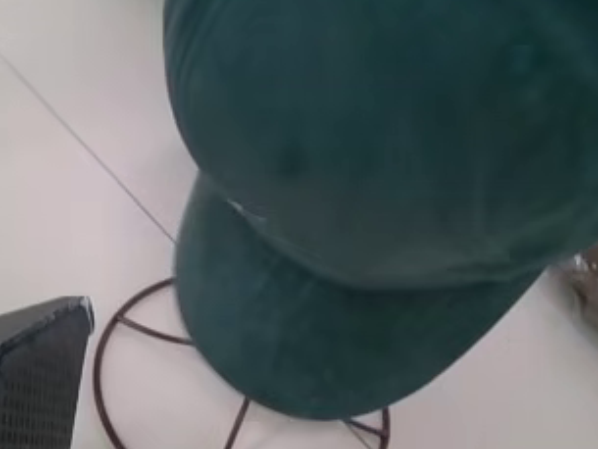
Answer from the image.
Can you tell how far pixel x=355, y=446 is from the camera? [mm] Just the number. 401
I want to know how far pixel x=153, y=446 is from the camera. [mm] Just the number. 359
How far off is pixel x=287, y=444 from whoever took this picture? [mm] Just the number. 387
